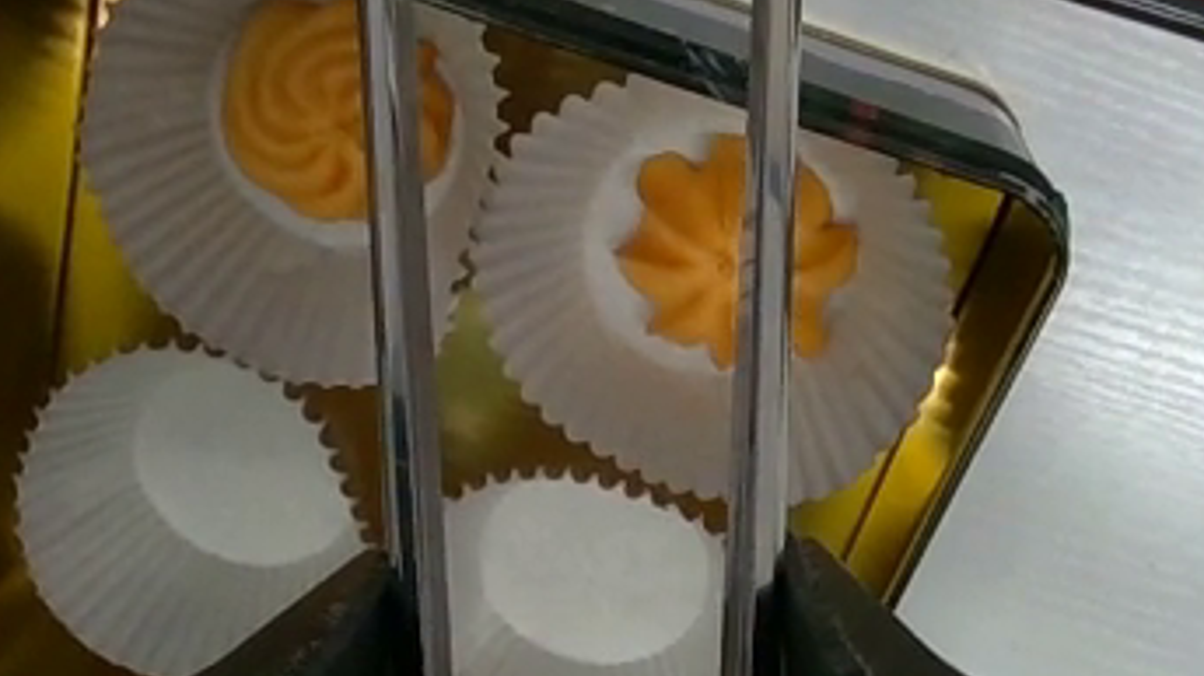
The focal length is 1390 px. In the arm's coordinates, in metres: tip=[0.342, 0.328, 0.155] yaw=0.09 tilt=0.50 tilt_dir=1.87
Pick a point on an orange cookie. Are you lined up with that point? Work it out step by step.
Orange cookie: pixel (677, 260)
Going straight down, the gripper lands at: (681, 277)
Offset right in the picture ≈ -0.001 m
Offset up in the picture ≈ 0.003 m
Picture right, in the arm's axes = (cos(yaw), sin(yaw)) = (cos(0.09), sin(0.09)) = (0.996, 0.090)
Picture up, in the arm's axes = (-sin(yaw), cos(yaw)) = (-0.090, 0.996)
Move = offset right · picture right + offset up · picture up = -0.001 · (0.996, 0.090) + 0.003 · (-0.090, 0.996) = (-0.001, 0.003) m
New position = tip + move = (0.342, 0.328) + (-0.001, 0.003) = (0.341, 0.331) m
Distance to move = √((-0.001)² + 0.003²) = 0.003 m
Lined up (within 0.02 m)? 0.003 < 0.02, so yes
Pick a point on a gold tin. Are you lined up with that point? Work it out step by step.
Gold tin: pixel (29, 295)
Going straight down, the gripper lands at: (681, 277)
Offset right in the picture ≈ -0.113 m
Offset up in the picture ≈ 0.001 m
Picture right, in the arm's axes = (cos(yaw), sin(yaw)) = (cos(0.09), sin(0.09)) = (0.996, 0.090)
Picture up, in the arm's axes = (-sin(yaw), cos(yaw)) = (-0.090, 0.996)
Move = offset right · picture right + offset up · picture up = -0.113 · (0.996, 0.090) + 0.001 · (-0.090, 0.996) = (-0.113, -0.009) m
New position = tip + move = (0.342, 0.328) + (-0.113, -0.009) = (0.229, 0.319) m
Distance to move = √((-0.113)² + (-0.009)²) = 0.113 m
Lined up (within 0.02 m)? 0.113 ≥ 0.02, so no
